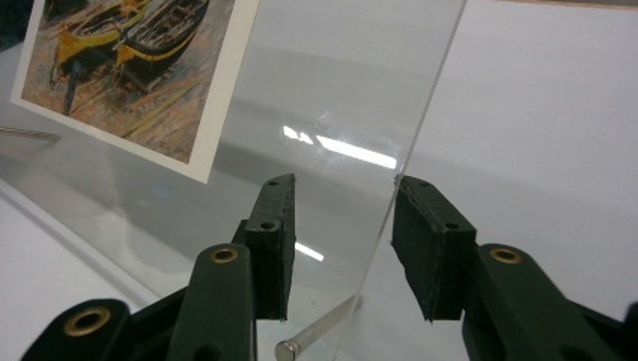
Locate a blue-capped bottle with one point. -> Blue-capped bottle not visible.
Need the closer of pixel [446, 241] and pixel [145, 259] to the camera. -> pixel [446, 241]
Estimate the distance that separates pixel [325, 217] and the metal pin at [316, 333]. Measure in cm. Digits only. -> 6.6
